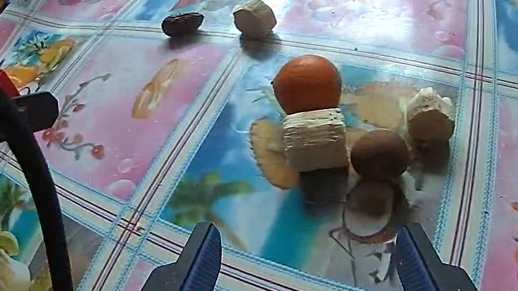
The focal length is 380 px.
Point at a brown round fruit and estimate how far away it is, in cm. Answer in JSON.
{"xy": [308, 83], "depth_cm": 18.0}
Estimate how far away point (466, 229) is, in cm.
15.4
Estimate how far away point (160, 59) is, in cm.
25.4
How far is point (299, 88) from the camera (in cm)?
18.2
